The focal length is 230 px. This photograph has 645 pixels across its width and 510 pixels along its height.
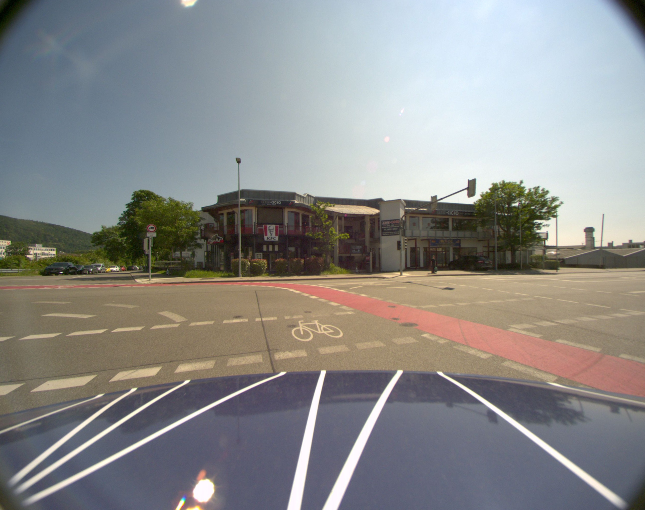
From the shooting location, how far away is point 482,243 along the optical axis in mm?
32159

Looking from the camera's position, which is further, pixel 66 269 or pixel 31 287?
pixel 66 269

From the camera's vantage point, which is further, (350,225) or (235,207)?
(350,225)

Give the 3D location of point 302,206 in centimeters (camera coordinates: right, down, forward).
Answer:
(-226, -537, 2370)

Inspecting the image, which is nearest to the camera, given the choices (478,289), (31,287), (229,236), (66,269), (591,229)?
(478,289)

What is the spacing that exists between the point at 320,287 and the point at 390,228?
1557 cm

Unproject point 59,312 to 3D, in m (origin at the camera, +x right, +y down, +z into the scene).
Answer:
(-7.93, 1.65, 6.80)

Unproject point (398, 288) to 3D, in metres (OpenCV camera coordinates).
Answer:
(3.68, 1.51, 11.13)

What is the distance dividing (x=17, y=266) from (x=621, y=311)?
49099 mm

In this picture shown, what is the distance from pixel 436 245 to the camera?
28.2 m

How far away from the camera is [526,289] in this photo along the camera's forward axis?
1062 cm

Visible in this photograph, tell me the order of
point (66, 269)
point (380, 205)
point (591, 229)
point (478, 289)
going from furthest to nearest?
point (591, 229), point (66, 269), point (380, 205), point (478, 289)

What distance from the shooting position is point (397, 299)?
8368 millimetres

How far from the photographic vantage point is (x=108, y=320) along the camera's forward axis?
5.88 metres

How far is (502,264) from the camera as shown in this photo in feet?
95.9

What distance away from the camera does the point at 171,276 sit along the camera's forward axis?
21.0 meters

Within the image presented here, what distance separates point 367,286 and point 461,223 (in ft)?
113

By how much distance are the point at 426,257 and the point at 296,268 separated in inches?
743

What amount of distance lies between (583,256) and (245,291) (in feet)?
172

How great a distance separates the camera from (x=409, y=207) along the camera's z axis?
28777mm

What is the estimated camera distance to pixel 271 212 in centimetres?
2433

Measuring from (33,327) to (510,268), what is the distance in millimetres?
37943

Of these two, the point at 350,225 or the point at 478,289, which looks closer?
the point at 478,289
